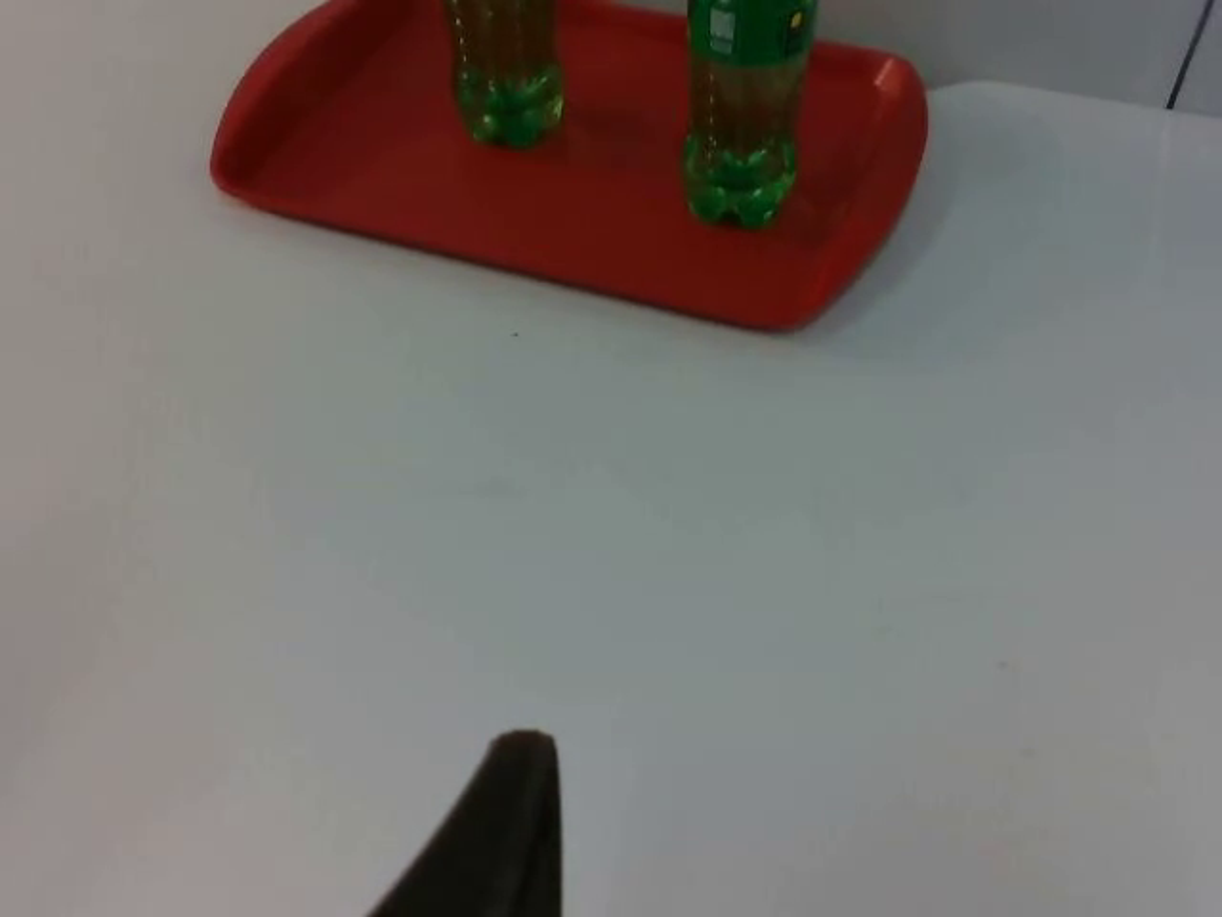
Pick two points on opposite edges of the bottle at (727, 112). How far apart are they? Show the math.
True span ~ 5.3 cm
Opposite edges: (691, 111), (796, 114)
Span in the image = sqrt((796 - 691)**2 + (114 - 111)**2) = 105 px
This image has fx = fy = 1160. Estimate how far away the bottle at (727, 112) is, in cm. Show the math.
Distance = focal length * true span / span in the image = 1160 * 5.3 / 105 = 58.6 cm
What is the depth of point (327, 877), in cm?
40.3
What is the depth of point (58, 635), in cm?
47.0
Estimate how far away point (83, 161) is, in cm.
68.6
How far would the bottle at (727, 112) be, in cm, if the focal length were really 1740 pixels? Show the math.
Distance = focal length * true span / span in the image = 1740 * 5.3 / 105 = 87.8 cm
